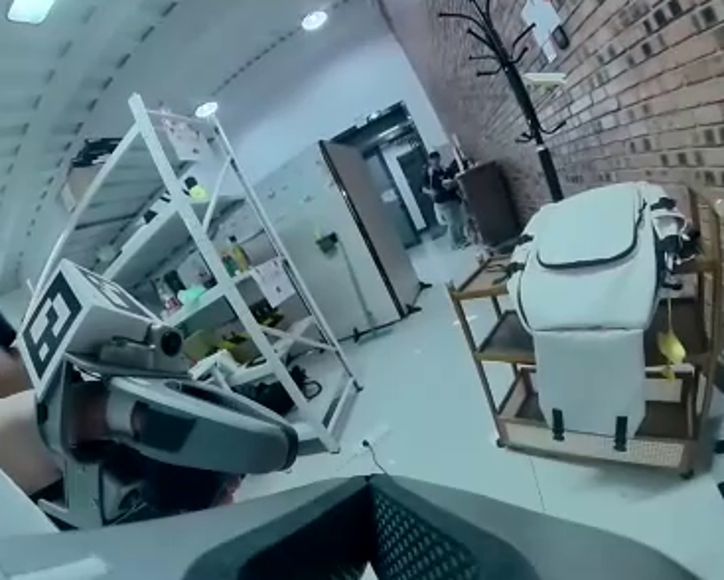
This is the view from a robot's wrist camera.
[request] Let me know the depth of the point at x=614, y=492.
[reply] roughly 592 mm
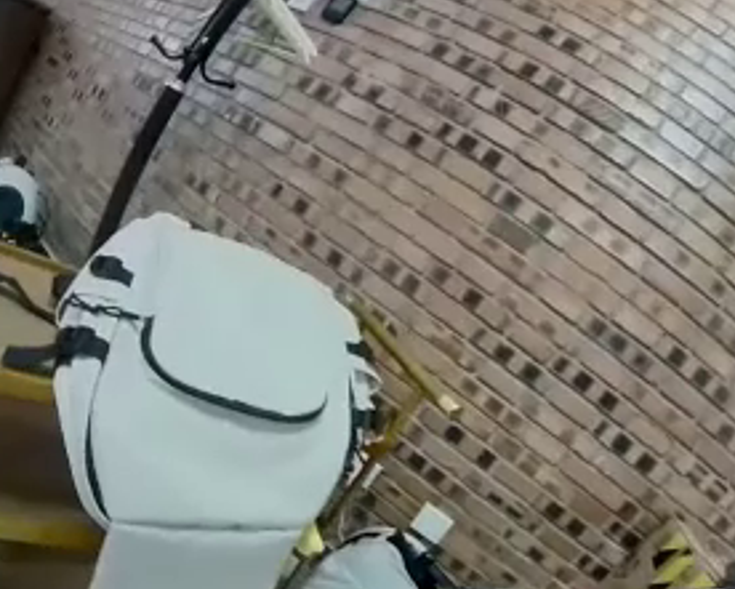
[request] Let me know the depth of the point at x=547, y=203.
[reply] roughly 887 mm
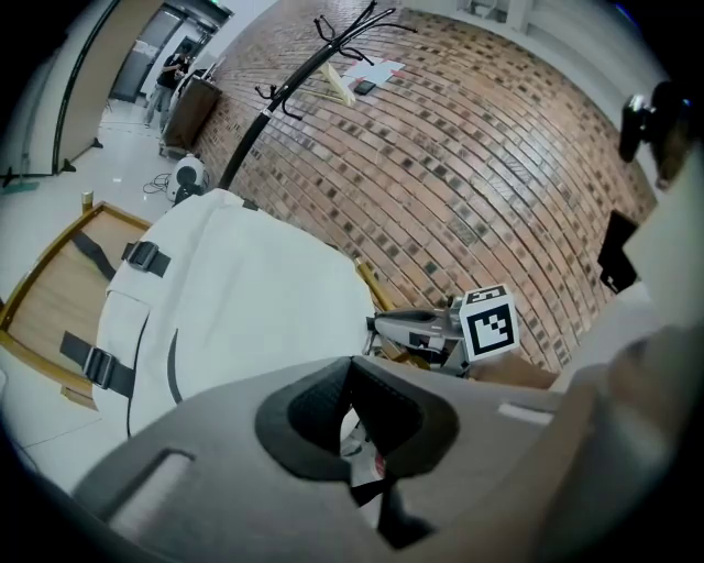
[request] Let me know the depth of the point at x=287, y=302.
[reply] roughly 195 mm
